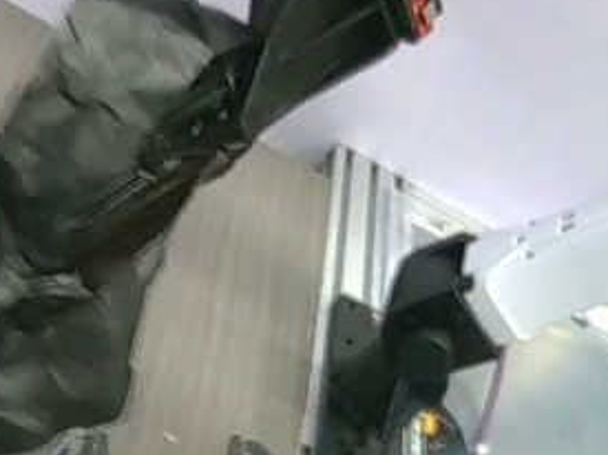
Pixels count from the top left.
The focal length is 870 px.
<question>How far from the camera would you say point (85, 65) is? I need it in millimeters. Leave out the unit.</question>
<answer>352</answer>
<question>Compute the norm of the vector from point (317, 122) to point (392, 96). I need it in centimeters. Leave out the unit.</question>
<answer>7.7</answer>
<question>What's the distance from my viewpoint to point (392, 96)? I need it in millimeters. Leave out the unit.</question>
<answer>851</answer>
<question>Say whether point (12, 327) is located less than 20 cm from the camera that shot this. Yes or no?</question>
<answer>no</answer>
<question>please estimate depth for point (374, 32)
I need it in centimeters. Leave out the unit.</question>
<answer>40.7</answer>
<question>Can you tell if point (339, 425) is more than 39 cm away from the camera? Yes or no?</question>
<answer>yes</answer>
